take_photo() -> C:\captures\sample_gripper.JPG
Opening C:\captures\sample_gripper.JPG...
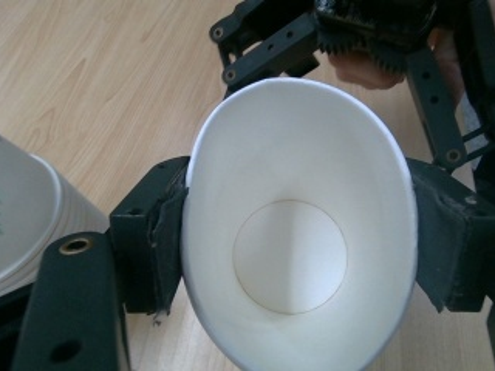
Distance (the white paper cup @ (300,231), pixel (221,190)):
33 millimeters
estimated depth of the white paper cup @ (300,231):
116 millimeters
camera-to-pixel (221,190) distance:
103 millimeters
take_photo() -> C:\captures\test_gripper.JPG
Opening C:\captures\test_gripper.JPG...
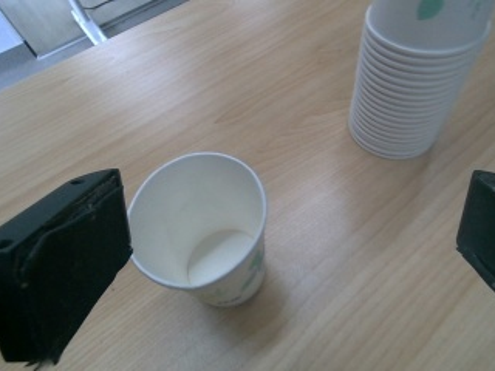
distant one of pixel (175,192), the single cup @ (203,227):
The single cup @ (203,227)
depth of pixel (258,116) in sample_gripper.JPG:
98 millimeters
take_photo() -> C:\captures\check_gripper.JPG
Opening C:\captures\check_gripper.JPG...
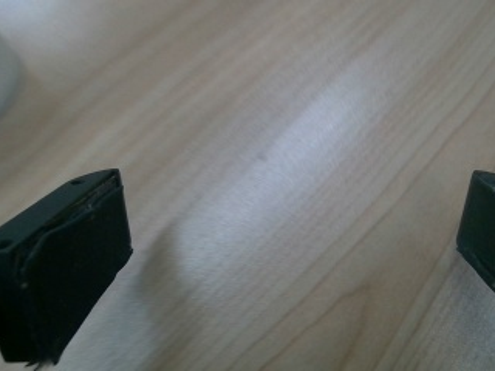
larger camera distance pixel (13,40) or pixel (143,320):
Pixel (13,40)
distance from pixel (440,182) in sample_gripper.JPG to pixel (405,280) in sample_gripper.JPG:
26 millimeters
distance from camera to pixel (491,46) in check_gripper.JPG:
129 millimeters
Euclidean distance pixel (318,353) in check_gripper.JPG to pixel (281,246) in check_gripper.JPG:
32 millimeters
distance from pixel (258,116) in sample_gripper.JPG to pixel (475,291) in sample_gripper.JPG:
69 millimeters
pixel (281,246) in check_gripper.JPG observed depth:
105 millimeters
